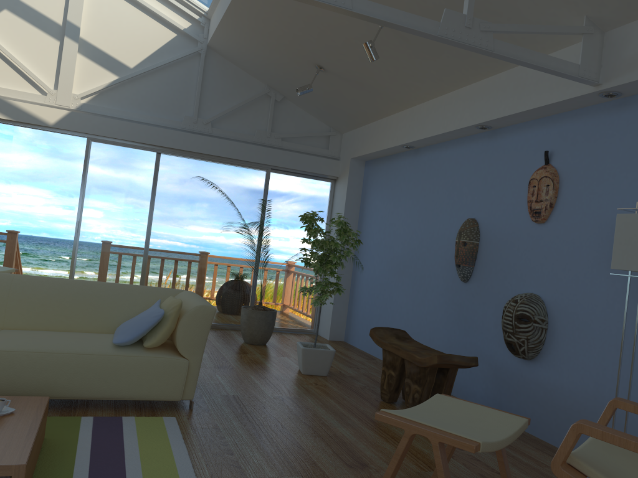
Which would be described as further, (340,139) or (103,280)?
(340,139)

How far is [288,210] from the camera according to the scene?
22.4 feet

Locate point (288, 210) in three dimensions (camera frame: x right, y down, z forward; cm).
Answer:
(-37, -36, 683)

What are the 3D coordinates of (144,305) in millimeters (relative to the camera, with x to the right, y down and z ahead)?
(-1215, 466, 3841)

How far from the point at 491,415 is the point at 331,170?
4.74 meters

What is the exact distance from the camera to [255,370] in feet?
15.1

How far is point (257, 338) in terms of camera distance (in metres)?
5.70

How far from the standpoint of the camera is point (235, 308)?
259 inches

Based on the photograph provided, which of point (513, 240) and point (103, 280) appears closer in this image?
point (513, 240)

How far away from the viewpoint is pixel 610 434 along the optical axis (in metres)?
1.74

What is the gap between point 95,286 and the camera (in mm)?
3816

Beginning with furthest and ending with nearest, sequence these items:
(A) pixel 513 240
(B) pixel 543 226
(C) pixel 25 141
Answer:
(C) pixel 25 141 > (A) pixel 513 240 > (B) pixel 543 226

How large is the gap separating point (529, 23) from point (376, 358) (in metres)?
3.55

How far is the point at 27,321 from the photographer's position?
3.55m

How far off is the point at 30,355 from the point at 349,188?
14.2ft

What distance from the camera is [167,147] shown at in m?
6.18

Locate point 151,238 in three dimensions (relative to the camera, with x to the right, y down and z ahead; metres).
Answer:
(-1.89, -0.01, 6.21)

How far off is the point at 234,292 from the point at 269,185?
1.36 metres

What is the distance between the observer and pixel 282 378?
4.45m

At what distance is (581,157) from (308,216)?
80.5 inches

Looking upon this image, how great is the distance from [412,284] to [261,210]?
73.4 inches

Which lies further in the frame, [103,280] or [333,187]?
[333,187]

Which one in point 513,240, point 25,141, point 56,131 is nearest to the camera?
point 513,240
